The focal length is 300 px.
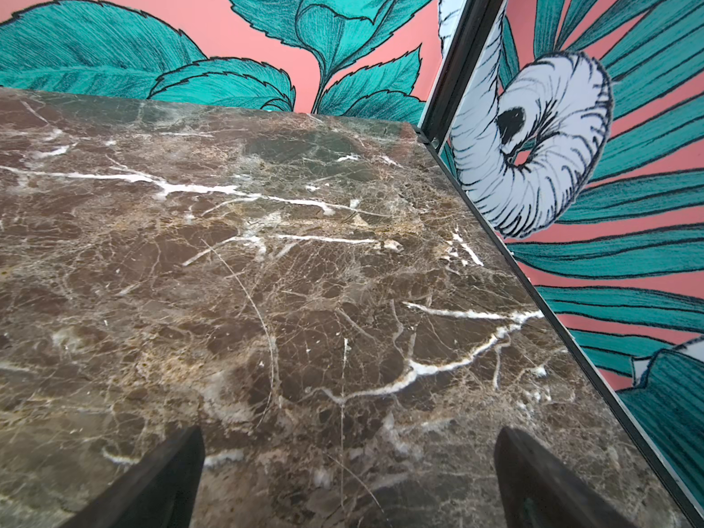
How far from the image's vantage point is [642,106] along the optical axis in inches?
9.54

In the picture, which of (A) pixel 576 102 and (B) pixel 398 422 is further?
(A) pixel 576 102

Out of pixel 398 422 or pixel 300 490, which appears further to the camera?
pixel 398 422

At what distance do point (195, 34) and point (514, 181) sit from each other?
0.389 metres

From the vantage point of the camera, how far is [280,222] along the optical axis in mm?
250

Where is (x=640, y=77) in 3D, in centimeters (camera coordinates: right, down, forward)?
(22.4, -13.5, 24.3)

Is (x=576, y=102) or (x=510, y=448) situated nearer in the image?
(x=510, y=448)

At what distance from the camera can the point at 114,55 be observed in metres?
0.330

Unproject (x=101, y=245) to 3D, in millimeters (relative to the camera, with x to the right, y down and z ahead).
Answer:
(-168, -11, 201)

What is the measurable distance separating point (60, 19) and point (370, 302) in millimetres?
401

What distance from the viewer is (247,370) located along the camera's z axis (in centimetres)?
16.8

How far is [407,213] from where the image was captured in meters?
0.292

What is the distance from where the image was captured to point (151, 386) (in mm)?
153

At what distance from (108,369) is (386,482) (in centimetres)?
15.3

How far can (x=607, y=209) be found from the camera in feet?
0.876

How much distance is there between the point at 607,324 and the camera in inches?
10.60

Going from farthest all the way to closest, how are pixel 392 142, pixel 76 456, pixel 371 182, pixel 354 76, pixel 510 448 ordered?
pixel 354 76 → pixel 392 142 → pixel 371 182 → pixel 76 456 → pixel 510 448

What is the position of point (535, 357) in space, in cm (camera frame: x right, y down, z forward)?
(13.0, 6.3, 21.6)

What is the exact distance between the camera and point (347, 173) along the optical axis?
1.036 ft

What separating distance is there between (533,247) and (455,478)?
0.860 feet

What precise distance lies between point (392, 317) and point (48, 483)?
0.187 meters

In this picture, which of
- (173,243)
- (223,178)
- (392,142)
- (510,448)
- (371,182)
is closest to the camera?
(510,448)

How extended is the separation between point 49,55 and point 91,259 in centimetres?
27.5
